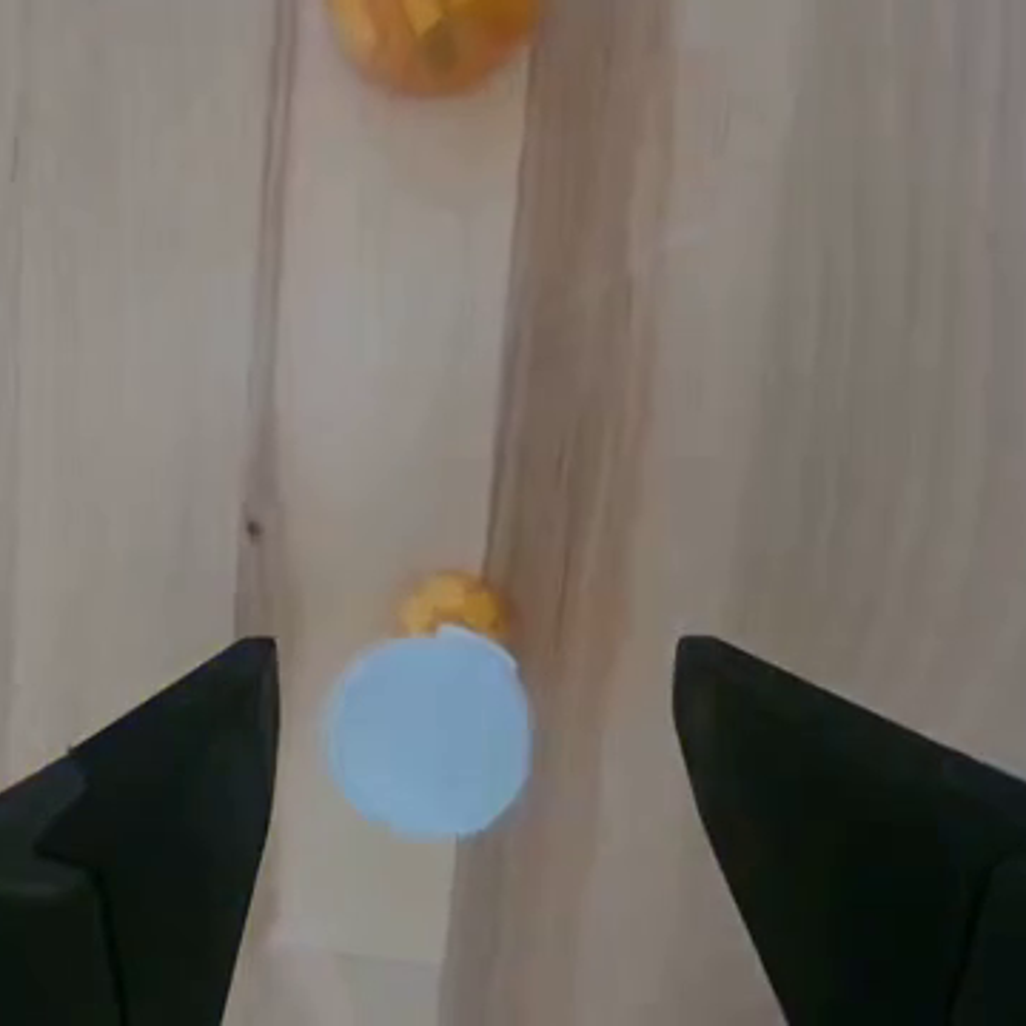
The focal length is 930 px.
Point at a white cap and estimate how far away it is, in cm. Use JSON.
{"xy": [426, 711], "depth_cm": 12.0}
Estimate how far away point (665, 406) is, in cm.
17.0
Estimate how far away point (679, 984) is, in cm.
18.4
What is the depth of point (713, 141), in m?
0.164
